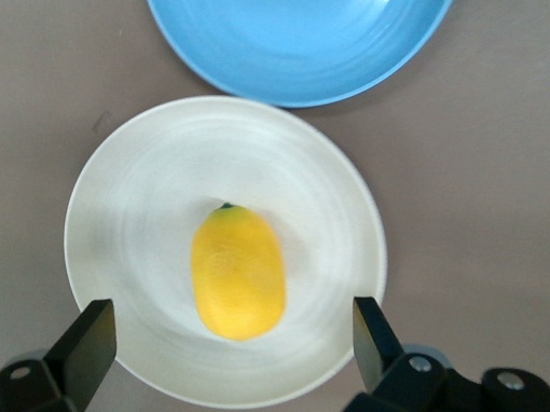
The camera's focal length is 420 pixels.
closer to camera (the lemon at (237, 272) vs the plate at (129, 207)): The lemon.
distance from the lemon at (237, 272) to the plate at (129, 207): 0.107 m.
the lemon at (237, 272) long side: 0.083 m.
